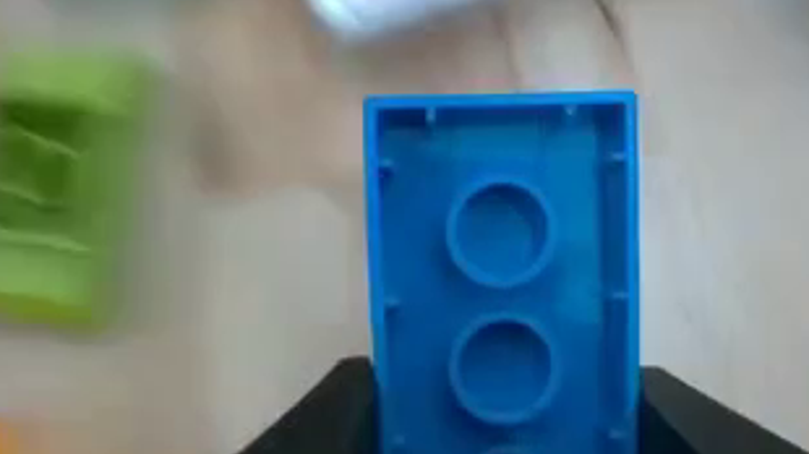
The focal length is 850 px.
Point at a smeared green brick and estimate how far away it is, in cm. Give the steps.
Pixel: (43, 189)
Endpoints: (17, 318), (58, 50)
Size in pixels = sqrt((58 - 17)^2 + (318 - 50)^2) = 271 px
Real size ≈ 5.8 cm
Distance from the camera = focal length * real size / size in pixels = 850 * 5.8 / 271 = 18.2 cm
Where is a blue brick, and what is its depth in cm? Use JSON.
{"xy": [504, 382], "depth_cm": 9.4}
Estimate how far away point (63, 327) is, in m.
0.183
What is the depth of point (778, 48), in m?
0.199
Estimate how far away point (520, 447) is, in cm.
9.2
